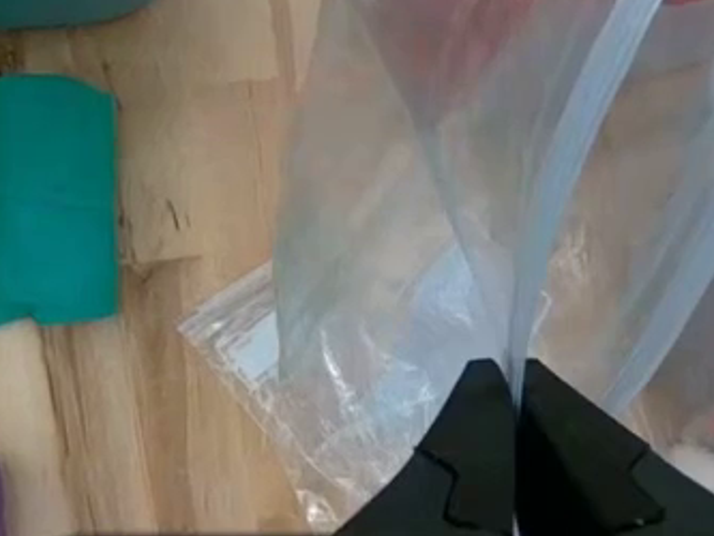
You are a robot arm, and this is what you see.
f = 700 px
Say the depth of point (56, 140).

313 mm

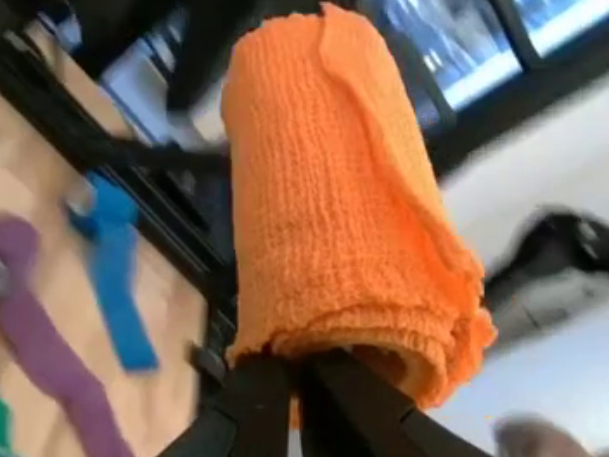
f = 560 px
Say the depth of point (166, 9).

224 mm

